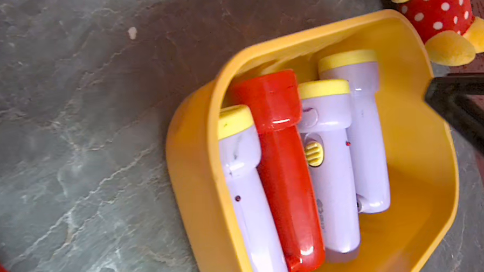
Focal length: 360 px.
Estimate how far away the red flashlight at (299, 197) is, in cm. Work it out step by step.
Physical size ~ 11.8 cm
Opposite edges: (261, 76), (321, 264)
Size in pixels = sqrt((321 - 261)**2 + (264 - 76)**2) = 197 px
Distance = focal length * physical size / size in pixels = 360 * 11.8 / 197 = 21.6 cm
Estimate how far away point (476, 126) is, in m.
0.206
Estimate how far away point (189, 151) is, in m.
0.180
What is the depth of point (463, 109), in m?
0.212
